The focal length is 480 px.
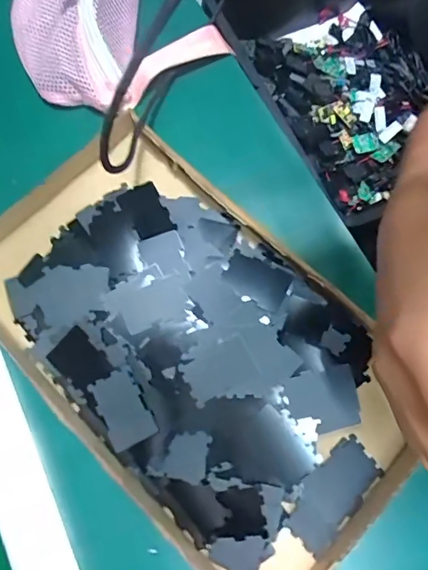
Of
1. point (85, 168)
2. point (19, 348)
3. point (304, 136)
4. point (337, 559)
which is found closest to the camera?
point (337, 559)

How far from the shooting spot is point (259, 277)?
0.384m

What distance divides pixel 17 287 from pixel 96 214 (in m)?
0.086

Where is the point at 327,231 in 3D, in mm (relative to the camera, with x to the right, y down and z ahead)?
(99, -47, 414)

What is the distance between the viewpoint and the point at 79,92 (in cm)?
41.1

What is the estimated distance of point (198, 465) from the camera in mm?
348

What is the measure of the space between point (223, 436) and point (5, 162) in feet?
1.985

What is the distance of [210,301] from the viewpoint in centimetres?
37.7

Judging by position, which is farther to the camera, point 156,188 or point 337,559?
point 156,188

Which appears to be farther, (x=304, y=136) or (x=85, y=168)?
(x=304, y=136)

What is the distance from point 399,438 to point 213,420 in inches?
5.38

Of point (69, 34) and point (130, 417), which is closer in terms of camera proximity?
point (130, 417)

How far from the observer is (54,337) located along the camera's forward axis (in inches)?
14.68

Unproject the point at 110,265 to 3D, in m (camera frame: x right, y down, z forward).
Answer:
(-0.083, -0.016, 0.381)

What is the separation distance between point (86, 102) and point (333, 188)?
569 millimetres

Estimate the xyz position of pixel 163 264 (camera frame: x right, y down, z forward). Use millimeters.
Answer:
(-41, -17, 382)

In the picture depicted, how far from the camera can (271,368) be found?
1.178ft

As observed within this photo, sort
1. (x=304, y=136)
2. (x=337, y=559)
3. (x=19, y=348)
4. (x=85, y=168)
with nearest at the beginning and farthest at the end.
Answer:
(x=337, y=559)
(x=19, y=348)
(x=85, y=168)
(x=304, y=136)

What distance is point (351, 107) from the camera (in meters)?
0.908

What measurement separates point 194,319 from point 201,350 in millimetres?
24

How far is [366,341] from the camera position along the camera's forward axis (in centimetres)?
36.1

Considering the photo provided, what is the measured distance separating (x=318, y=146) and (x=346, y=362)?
2.019 ft

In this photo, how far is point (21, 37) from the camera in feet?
1.340
